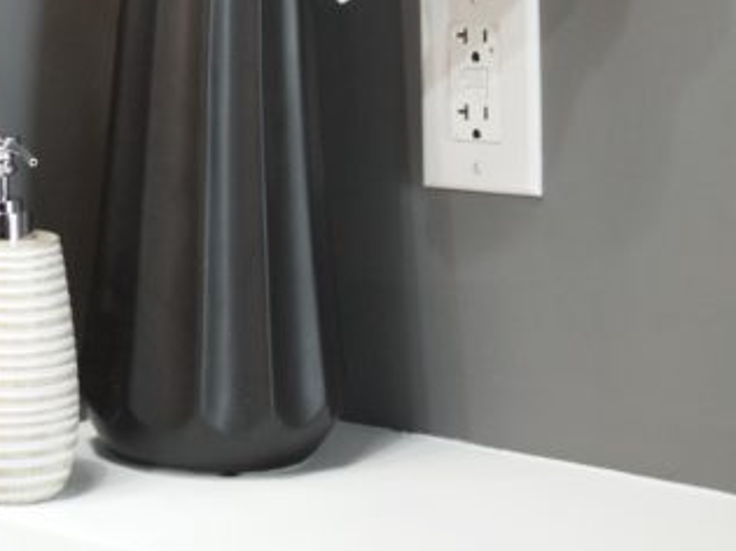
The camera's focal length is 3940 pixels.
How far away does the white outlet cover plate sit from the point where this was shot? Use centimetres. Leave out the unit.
200
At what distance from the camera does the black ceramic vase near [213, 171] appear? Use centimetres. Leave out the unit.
193
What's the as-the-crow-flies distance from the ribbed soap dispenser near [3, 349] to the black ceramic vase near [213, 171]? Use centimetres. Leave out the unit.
13
